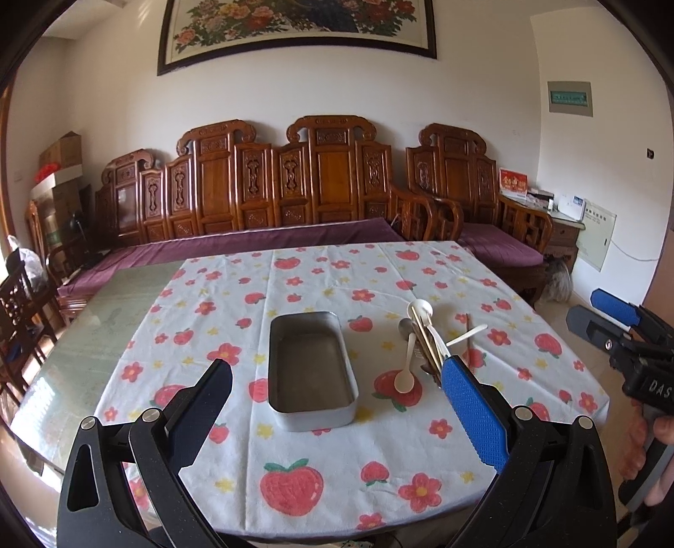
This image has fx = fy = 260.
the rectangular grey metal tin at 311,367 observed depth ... 16.8 in
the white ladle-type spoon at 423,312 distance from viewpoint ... 21.0 in
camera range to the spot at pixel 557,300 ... 54.3 in
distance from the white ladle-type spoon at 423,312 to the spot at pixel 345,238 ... 30.1 in
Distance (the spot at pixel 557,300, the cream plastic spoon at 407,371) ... 70.0 in
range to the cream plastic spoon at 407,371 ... 16.2 in
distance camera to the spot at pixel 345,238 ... 48.3 in
